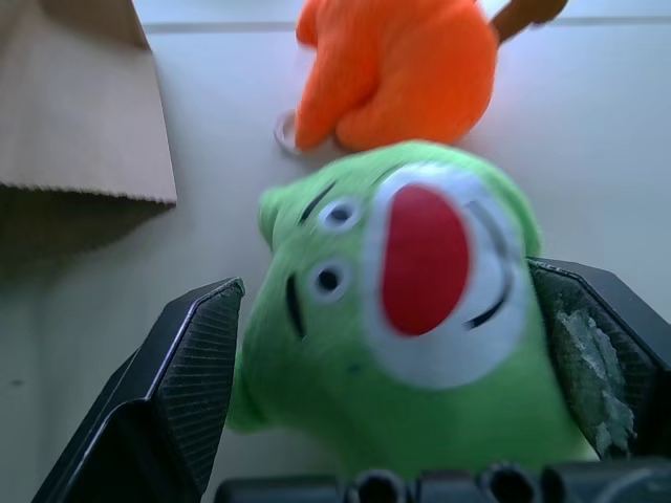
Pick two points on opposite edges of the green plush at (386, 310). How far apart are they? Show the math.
Real size: about 6.4 cm
Endpoints: (250, 320), (535, 300)
Apparent size = sqrt((535 - 250)^2 + (320 - 300)^2) = 286 px
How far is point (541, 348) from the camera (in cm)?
8.4
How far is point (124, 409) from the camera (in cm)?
5.8
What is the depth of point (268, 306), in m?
0.096
